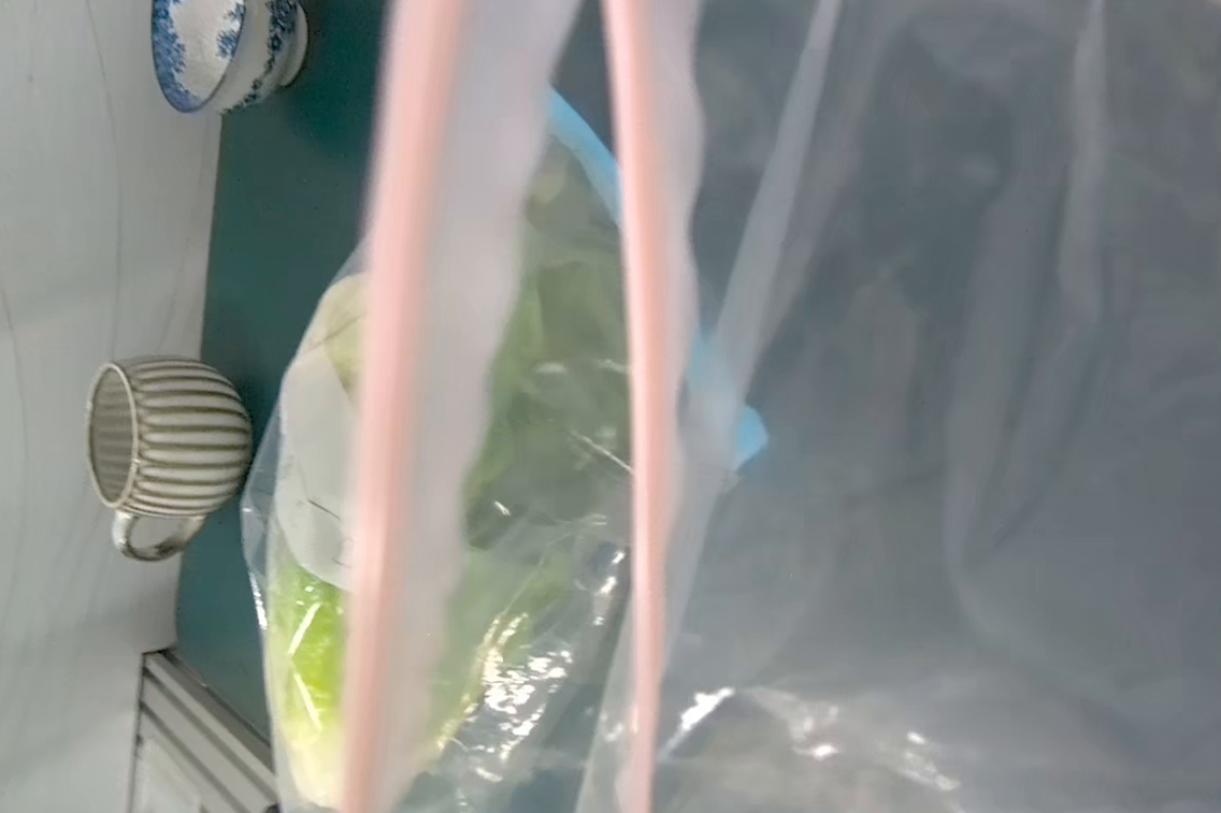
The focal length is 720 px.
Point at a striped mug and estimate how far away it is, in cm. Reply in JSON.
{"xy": [172, 443], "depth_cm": 47.3}
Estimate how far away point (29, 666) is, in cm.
56.0
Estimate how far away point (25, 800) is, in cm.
58.7
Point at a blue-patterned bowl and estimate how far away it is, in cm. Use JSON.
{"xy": [230, 22], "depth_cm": 45.9}
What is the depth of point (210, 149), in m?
0.548
